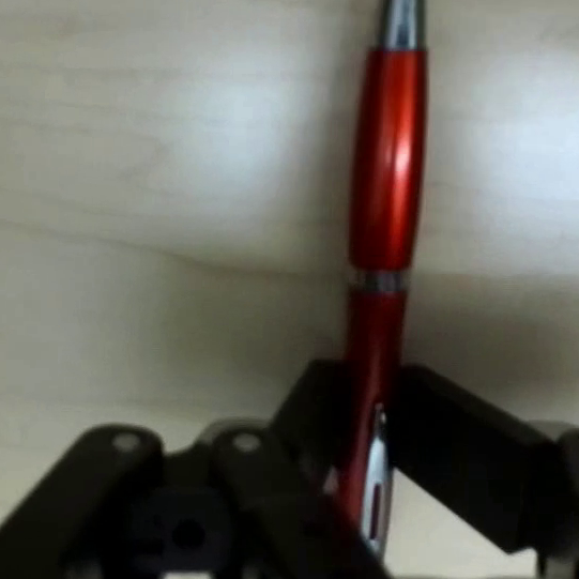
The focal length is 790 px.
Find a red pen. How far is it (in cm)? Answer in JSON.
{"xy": [390, 136], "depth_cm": 13.0}
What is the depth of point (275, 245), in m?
0.150
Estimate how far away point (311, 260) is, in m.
0.150
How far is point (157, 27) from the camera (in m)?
0.137
